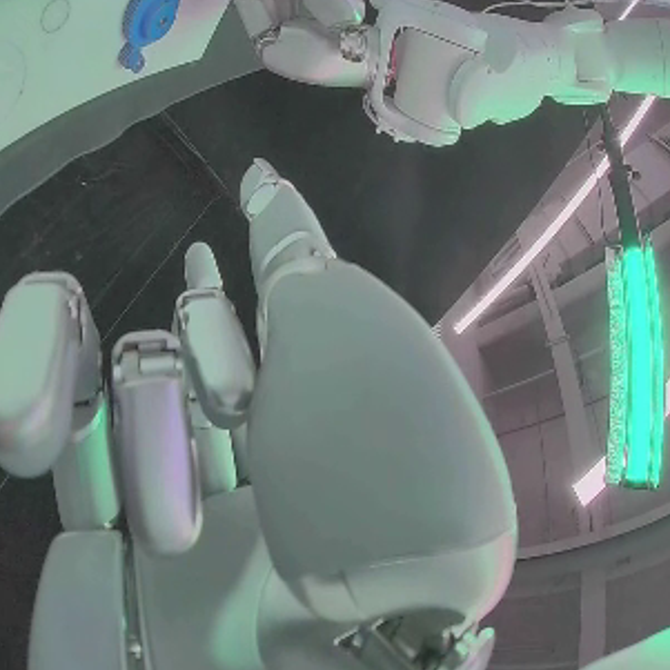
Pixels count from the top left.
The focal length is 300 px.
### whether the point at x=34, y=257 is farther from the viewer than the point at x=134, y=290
no

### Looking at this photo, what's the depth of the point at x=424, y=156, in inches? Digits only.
42.9

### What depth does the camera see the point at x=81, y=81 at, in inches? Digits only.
6.4

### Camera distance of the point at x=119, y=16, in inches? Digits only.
6.0

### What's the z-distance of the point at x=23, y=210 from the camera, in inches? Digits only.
16.5

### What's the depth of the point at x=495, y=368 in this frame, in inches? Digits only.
118.5

